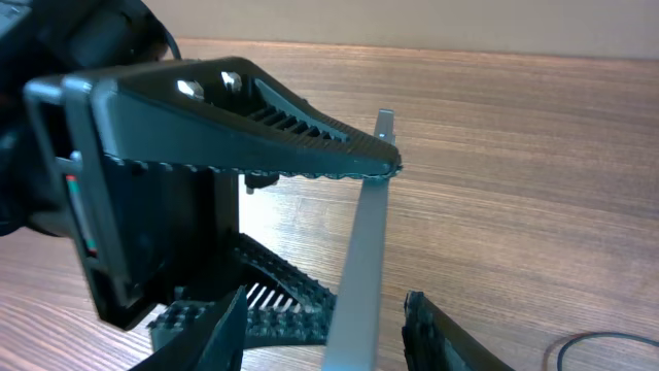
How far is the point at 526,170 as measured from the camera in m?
0.430

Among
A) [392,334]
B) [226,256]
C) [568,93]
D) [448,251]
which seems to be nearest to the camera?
[226,256]

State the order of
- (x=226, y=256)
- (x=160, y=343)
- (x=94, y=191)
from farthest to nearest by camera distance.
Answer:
(x=226, y=256), (x=160, y=343), (x=94, y=191)

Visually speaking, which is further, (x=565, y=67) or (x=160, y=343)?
(x=565, y=67)

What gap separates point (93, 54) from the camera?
0.533 feet

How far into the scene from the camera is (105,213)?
0.106m

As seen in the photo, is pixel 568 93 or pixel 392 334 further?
pixel 568 93

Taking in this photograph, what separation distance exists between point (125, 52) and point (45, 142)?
9.4 cm

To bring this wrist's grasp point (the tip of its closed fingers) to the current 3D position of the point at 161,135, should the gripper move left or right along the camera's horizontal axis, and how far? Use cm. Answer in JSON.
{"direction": "left", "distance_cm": 4.6}

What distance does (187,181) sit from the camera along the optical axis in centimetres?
13.6

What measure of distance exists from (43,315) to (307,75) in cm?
52.2

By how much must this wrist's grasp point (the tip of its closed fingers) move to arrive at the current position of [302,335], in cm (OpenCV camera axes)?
(-0.9, 2.3, 3.4)

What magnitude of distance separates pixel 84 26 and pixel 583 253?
49.3 centimetres

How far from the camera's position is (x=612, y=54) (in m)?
0.473

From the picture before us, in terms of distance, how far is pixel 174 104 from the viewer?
3.57 inches

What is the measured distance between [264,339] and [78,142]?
0.093 meters

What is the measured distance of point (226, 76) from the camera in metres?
0.120

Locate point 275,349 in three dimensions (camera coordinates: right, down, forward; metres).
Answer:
(-0.060, 0.195, 0.392)

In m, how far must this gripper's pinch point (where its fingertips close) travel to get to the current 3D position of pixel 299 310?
0.049

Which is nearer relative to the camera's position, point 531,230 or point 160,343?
point 160,343

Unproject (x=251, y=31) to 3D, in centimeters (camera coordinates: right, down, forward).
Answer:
(-13.4, -27.5, 59.7)

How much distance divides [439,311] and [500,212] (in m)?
0.386

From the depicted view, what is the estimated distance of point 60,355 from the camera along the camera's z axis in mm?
433

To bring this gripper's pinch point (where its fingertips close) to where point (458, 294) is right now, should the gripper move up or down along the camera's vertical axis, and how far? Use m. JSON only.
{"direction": "down", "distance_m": 0.092}

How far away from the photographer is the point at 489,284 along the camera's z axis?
0.383m

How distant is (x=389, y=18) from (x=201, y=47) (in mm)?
356

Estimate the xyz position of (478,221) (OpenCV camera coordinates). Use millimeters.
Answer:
(189, 45, 414)
